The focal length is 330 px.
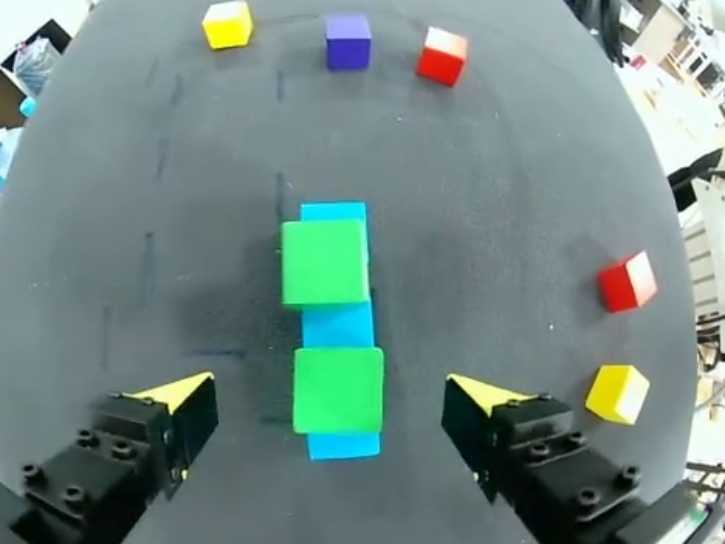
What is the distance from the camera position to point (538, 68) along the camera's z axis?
9.02 inches

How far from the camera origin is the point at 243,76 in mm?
199

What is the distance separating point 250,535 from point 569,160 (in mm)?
334

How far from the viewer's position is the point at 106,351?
15.0 cm

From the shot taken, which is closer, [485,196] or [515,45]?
[485,196]

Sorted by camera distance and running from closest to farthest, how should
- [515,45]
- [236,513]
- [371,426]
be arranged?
1. [371,426]
2. [236,513]
3. [515,45]

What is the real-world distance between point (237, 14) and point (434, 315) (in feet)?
0.84

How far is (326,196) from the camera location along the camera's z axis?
0.18 metres

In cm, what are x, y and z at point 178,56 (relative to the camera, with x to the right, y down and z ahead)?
(-15.3, -18.6, 20.2)

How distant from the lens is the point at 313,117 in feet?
0.64

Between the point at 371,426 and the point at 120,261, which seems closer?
the point at 371,426

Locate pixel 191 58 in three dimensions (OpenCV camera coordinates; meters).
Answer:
(-0.139, -0.180, 0.202)

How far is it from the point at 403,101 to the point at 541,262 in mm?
140

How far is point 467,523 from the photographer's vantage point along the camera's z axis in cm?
14.6

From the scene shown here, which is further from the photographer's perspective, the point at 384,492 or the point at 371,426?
the point at 384,492

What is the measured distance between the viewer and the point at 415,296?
0.17 meters

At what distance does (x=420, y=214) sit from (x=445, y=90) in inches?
4.17

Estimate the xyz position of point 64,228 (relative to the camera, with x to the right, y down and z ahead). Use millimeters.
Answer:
(-216, -30, 162)

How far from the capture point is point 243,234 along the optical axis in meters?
0.17

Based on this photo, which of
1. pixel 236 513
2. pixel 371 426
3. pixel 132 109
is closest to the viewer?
pixel 371 426

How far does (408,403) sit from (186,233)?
15.7 centimetres

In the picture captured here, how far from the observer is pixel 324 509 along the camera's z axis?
144 millimetres
